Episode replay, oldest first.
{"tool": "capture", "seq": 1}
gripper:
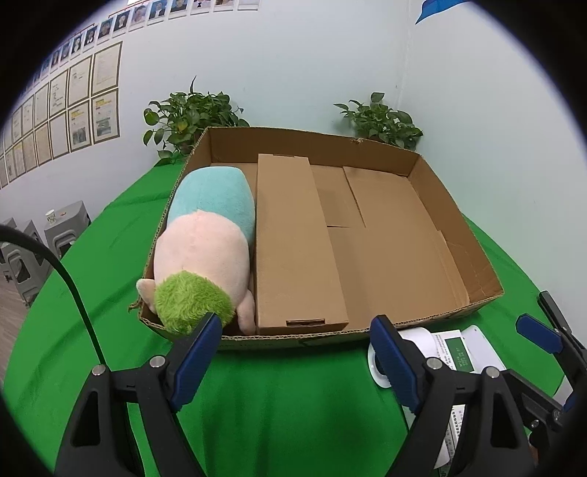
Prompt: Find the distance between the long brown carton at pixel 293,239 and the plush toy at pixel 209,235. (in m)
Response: 0.097 m

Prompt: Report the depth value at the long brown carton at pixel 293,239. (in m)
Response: 0.233 m

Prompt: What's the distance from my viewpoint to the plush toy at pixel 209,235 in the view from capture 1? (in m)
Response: 0.160 m

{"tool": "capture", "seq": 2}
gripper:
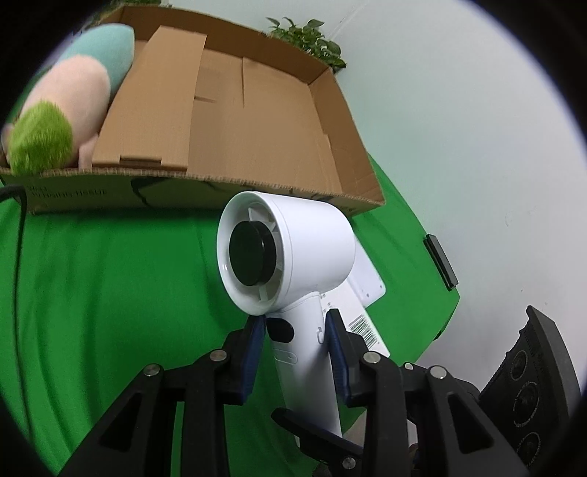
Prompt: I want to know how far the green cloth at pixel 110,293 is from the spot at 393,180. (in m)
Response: 0.773 m

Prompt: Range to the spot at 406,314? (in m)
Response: 0.303 m

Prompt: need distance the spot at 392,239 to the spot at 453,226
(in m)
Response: 0.301 m

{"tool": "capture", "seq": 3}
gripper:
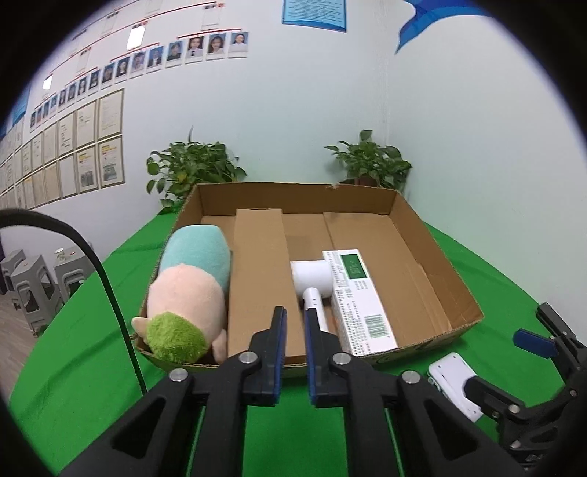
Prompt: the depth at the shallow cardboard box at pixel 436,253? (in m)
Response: 0.334 m

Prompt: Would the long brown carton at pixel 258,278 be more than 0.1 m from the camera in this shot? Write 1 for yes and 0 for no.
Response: 1

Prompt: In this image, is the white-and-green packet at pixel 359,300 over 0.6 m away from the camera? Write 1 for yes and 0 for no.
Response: 0

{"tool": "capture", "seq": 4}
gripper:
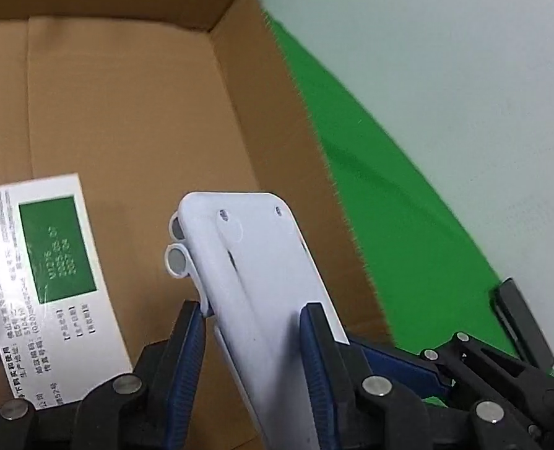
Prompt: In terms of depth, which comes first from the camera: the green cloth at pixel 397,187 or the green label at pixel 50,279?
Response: The green label

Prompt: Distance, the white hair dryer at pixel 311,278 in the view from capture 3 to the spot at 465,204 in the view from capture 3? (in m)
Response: 0.713 m

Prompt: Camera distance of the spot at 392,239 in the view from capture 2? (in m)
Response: 0.400 m

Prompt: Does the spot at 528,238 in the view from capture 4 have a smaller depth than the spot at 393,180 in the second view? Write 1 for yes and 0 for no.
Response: 1

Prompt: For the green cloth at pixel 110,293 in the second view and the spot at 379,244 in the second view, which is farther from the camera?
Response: The spot at 379,244 in the second view

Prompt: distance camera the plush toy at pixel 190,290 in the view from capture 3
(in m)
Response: 0.191 m

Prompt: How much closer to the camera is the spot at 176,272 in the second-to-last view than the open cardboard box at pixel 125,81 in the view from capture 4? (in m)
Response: 0.037 m

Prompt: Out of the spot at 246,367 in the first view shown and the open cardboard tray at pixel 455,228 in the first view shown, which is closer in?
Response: The spot at 246,367 in the first view shown

